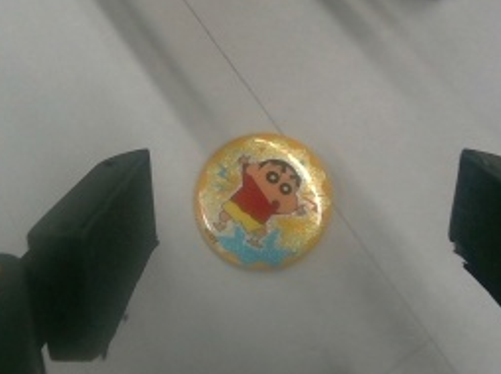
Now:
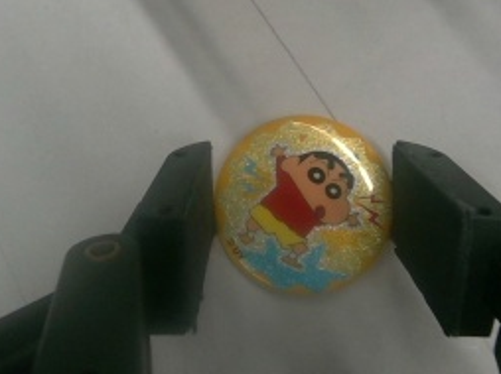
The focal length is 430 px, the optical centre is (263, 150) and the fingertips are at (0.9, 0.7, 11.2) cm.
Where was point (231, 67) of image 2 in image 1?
[204, 99]
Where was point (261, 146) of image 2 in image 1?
[231, 156]
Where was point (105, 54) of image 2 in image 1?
[105, 91]
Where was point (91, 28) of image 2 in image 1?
[94, 72]
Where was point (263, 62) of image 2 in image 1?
[229, 93]
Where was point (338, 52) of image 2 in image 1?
[286, 84]
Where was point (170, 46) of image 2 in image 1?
[156, 84]
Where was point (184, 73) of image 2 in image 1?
[167, 104]
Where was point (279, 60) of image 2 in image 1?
[241, 92]
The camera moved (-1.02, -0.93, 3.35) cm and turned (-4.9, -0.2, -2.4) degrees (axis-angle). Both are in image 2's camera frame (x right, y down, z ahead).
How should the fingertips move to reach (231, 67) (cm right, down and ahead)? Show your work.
In image 1: (204, 99)
Lens distortion: small
Corrected for the turn = (204, 99) rotated by (4.9, 0.2, 2.4) degrees = (208, 59)
Parallax in x = 208 - 231 = -23 px
Pixels from centre = 208 - 263 = -55 px
Depth = (focal length × move right - pixels from centre × move ahead) / parallax = (430 × (-1.02) - (-55) × 3.35) / (-23) = (-438.6 - (-184.25)) / (-23) = -254.35 / (-23) = 11.1 cm
Right of the camera = (x - centre x) × depth / focal length = (231 - 263) × 11.1 / 430 = -0.8 cm
Down from the camera = (y - centre y) × depth / focal length = (67 - 150) × 11.1 / 430 = -2.1 cm
From the fingertips = (right, down, depth) - fingertips = (-0.8, -2.1, 11.1) - (0.9, 0.7, 11.2) = (-1.7, -2.8, -0.1) cm
Between the fingers? no
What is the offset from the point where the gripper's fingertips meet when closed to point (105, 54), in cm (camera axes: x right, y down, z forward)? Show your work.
In image 1: (105, 91)
Lens distortion: small
Corrected for the turn = (105, 91) rotated by (4.9, 0.2, 2.4) degrees = (108, 46)
Parallax in y = 46 - 54 = -8 px, too small to triangulate
Depth by eye ≈ 11.9 cm
Right of the camera = (x - centre x) × depth / focal length = (105 - 263) × 11.9 / 430 = -4.4 cm
Down from the camera = (y - centre y) × depth / focal length = (54 - 150) × 11.9 / 430 = -2.7 cm
From the fingertips = (right, down, depth) - fingertips = (-4.4, -2.7, 11.9) - (0.9, 0.7, 11.2) = (-5.3, -3.4, 0.7) cm
Between the fingers? no
